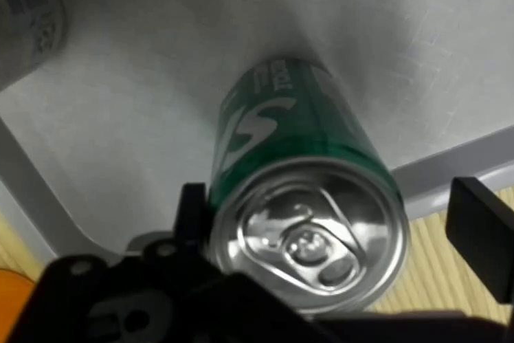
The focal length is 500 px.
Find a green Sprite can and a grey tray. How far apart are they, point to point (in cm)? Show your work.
Green Sprite can: pixel (309, 233), depth ~ 13.8 cm
Grey tray: pixel (480, 13), depth ~ 20.9 cm
Offset across the image ~ 11.4 cm
Depth offset = 20.9 - 13.8 = 7.1 cm
Distance = sqrt(offset across the image**2 + depth offset**2) = sqrt(11.4**2 + 7.1**2) = 13.4 cm
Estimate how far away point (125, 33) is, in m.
0.220
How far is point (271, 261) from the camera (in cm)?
14.2
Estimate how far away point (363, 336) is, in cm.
8.9
